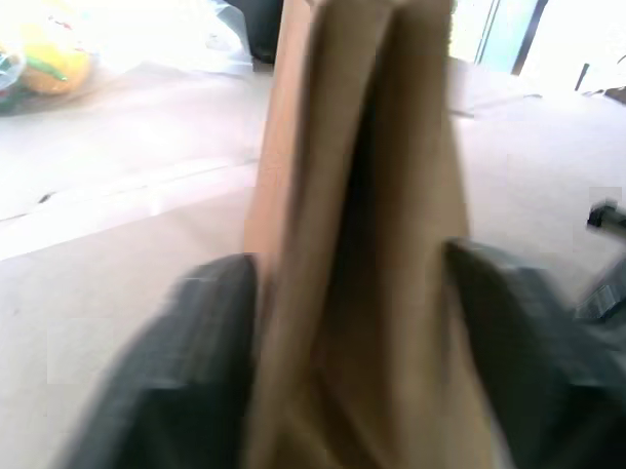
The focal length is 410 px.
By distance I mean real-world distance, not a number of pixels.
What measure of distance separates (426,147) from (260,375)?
5.4 cm

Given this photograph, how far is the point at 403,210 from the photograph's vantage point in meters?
0.083

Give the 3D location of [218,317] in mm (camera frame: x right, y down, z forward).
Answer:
(-16, 14, 66)

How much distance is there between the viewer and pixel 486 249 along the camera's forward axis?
0.293ft

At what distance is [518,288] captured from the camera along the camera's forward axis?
0.072 metres

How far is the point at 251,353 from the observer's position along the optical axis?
7.6cm

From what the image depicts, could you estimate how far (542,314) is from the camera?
65 millimetres

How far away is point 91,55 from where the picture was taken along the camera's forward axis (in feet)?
1.330

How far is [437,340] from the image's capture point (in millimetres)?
87

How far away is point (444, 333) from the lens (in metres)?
0.089

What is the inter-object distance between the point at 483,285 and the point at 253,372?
0.160 feet

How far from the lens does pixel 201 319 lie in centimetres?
6.5

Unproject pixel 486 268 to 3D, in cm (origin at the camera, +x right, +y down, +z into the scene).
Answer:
(3.5, 0.7, 8.2)

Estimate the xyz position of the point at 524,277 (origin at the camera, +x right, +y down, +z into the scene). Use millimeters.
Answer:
(39, 8, 75)
